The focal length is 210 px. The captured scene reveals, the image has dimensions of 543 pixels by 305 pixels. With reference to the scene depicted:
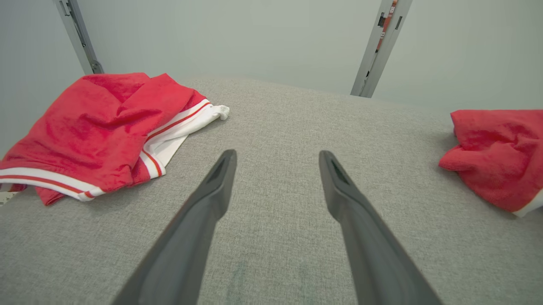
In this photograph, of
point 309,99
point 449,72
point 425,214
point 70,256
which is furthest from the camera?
point 449,72

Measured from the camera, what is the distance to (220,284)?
147 mm

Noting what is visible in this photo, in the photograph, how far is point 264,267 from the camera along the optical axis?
156mm

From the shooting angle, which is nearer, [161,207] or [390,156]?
[161,207]

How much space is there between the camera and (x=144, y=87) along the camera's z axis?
259mm

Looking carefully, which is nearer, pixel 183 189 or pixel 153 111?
pixel 183 189

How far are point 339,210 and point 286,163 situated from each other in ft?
0.515

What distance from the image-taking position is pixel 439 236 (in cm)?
18.3

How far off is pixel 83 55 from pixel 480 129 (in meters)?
0.879

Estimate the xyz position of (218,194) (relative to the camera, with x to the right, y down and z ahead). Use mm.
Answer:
(-20, 19, 80)

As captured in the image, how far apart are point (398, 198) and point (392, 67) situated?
0.587 meters

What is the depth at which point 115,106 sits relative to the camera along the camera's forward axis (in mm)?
219

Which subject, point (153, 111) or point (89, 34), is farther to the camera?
point (89, 34)

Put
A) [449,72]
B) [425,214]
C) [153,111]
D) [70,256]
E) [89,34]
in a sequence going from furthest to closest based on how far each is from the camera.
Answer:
[89,34] → [449,72] → [153,111] → [425,214] → [70,256]

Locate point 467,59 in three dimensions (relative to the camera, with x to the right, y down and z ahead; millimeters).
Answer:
(594, -258, 594)

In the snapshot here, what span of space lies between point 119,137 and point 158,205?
7.8cm

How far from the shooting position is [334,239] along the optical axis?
6.88 inches

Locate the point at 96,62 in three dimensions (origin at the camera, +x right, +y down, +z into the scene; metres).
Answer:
(-0.676, -0.323, 0.775)

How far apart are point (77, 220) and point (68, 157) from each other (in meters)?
0.063

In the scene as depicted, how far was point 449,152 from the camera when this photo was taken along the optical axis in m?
0.242

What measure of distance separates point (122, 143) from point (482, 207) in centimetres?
37.3

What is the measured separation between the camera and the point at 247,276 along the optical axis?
0.151 metres

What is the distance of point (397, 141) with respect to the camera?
0.286 meters
